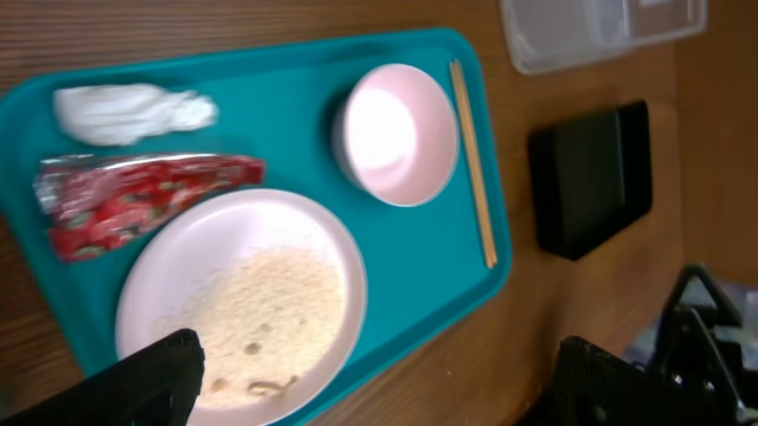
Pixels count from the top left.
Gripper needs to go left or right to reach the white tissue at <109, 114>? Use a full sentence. Measured against the claw, the white tissue at <109, 114> lies left.
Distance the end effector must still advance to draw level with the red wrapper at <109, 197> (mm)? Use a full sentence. The approach-axis offset between the TCP and the red wrapper at <109, 197> is 148mm.
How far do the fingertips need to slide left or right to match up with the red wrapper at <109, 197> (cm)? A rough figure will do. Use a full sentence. The lateral move that lines the hand up with the red wrapper at <109, 197> is 17cm to the left.
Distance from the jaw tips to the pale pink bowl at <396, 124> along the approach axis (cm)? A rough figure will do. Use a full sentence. For the fingertips to be even with the pale pink bowl at <396, 124>, the arm must advance 29cm.
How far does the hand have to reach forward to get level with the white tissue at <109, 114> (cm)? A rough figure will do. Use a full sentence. In the gripper's forward direction, the gap from the tips to the white tissue at <109, 114> measures 16cm.
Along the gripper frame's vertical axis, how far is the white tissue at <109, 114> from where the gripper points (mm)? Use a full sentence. For the arm to point straight at the white tissue at <109, 114>, its up/down shift in the gripper's own frame is 26mm up.
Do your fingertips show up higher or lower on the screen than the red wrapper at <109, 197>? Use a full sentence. In the camera image, the fingertips appear lower than the red wrapper at <109, 197>.
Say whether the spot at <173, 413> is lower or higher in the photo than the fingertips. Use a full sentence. The spot at <173, 413> is lower in the photo.
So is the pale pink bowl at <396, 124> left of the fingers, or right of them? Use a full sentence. Measured against the claw, the pale pink bowl at <396, 124> lies right.
